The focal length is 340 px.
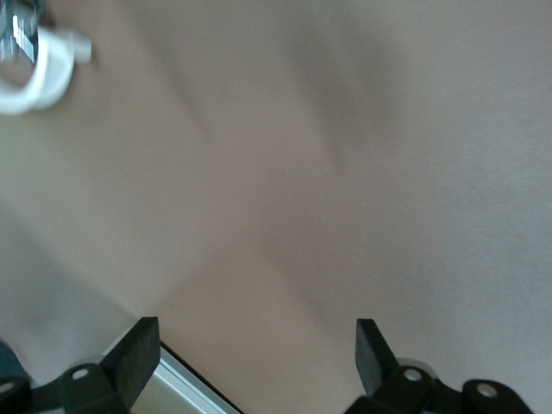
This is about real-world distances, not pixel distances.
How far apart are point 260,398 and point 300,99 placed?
1.201 ft

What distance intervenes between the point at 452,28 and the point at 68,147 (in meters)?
0.324

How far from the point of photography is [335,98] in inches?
8.22

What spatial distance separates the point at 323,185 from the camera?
24.0 cm

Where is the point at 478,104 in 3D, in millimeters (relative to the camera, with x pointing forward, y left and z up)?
(183, -110, 59)

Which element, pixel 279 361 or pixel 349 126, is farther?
pixel 279 361

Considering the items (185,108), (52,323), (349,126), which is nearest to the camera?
(349,126)

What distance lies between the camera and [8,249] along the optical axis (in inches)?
17.97

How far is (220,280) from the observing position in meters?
0.331

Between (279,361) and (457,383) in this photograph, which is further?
(279,361)

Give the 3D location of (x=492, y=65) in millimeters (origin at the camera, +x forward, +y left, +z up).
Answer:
(173, -112, 76)

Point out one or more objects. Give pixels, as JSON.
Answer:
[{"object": "ring", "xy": [39, 78]}]

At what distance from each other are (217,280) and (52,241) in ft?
0.758

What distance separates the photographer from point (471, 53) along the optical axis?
6.83 inches

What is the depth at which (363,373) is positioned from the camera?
5.41 inches

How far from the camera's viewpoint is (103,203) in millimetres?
337

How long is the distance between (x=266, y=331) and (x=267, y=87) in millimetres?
240

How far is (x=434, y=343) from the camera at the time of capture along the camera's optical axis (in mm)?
274
